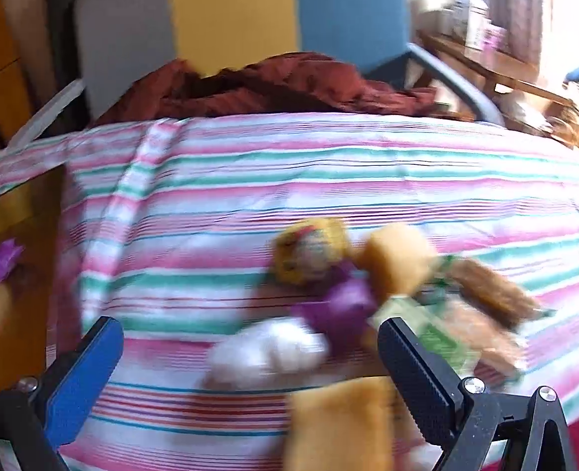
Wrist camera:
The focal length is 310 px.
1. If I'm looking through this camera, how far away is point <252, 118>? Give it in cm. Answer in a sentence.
I'd estimate 44.4 cm.
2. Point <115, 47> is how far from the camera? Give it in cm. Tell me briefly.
75.5 cm or so.
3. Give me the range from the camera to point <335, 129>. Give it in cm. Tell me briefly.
42.3 cm from the camera.
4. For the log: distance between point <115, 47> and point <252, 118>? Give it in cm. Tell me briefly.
Straight line: 74.8 cm.
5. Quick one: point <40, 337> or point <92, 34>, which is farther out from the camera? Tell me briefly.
Looks like point <92, 34>.
